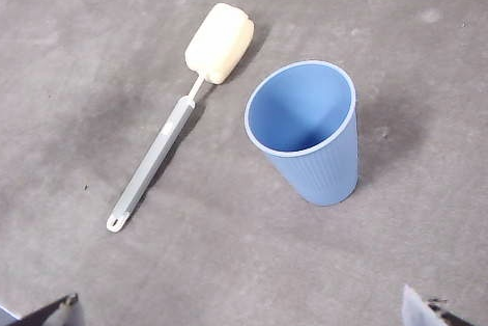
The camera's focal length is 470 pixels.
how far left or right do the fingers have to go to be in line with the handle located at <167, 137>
Probably 8.4 centimeters left.
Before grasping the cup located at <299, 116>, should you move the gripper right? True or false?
True.
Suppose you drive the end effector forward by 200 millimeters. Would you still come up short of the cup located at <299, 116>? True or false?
True.
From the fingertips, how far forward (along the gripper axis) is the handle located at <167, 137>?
Around 37.9 centimeters to go.
